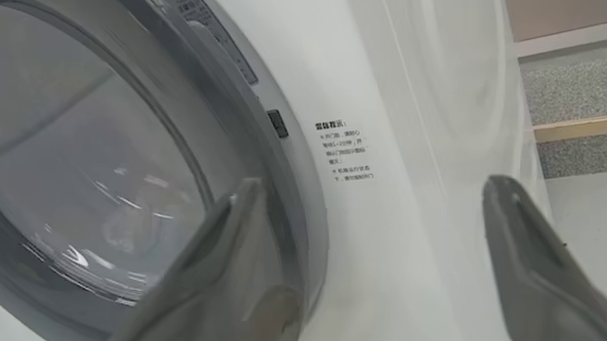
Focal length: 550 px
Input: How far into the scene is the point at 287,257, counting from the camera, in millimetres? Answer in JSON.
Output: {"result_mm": 378}
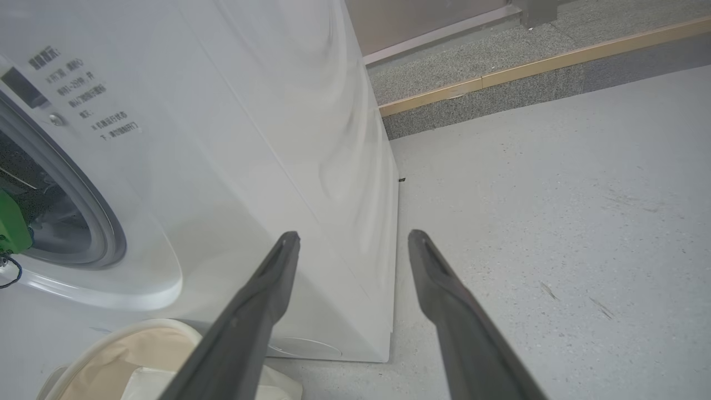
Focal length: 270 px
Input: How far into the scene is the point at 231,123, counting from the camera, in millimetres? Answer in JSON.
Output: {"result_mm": 170}
